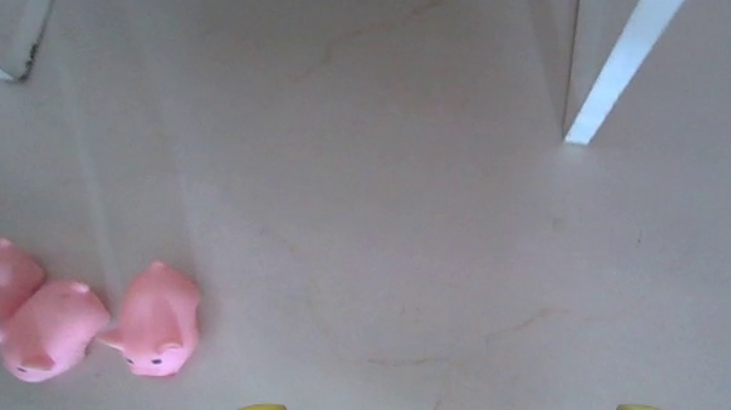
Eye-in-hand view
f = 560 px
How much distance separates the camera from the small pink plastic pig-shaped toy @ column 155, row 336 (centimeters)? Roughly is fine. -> 23 centimeters
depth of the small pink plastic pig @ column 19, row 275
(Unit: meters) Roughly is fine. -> 0.24 meters
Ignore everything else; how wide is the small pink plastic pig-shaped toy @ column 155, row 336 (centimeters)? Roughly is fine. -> 3 centimeters
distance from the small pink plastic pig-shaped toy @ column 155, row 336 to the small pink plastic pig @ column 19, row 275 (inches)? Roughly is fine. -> 3 inches
